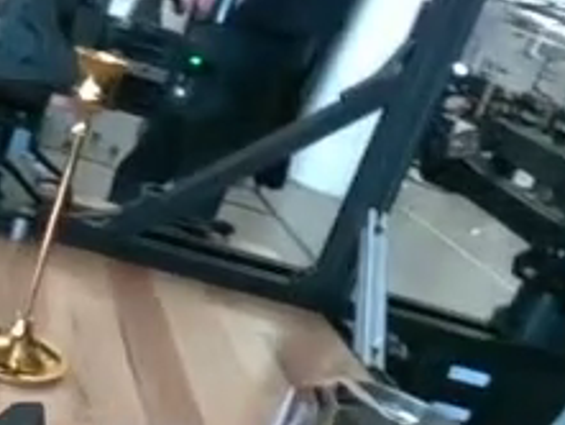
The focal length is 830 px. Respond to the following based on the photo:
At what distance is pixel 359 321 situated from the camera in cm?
76.9

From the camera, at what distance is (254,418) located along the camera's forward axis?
529 mm

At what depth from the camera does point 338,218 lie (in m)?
0.83

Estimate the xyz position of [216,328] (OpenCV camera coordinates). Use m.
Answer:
(-0.053, 0.091, 0.646)

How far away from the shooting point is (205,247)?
813mm

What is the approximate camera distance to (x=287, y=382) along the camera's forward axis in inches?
23.84

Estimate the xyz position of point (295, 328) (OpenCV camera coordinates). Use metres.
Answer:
(0.009, 0.100, 0.718)

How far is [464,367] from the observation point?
91.7cm

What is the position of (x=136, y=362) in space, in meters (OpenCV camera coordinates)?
(-0.096, 0.098, 0.535)

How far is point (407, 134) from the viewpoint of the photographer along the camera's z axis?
808 millimetres

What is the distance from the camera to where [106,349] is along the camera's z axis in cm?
53.8

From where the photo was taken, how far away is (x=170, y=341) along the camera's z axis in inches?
23.16
